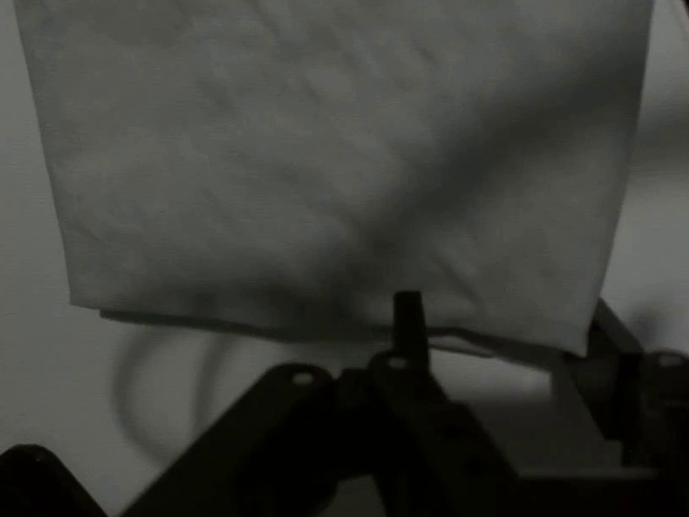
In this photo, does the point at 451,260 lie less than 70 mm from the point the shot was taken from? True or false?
False.

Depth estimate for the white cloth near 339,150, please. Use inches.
About 6.5 in from the camera.

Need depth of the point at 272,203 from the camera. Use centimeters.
I'd estimate 17.6 cm.

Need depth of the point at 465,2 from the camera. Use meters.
Its depth is about 0.142 m.

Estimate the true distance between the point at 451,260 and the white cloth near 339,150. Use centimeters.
It comes to 4.1 cm.

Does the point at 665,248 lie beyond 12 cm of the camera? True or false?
True.

